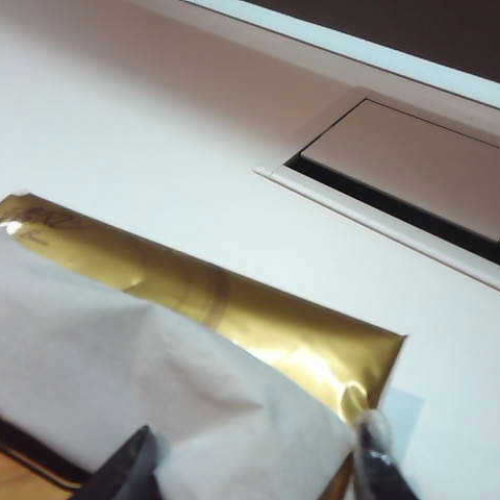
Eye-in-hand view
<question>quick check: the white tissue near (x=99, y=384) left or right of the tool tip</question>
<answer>Left</answer>
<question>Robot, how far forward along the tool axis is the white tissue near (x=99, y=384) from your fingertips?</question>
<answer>25mm</answer>
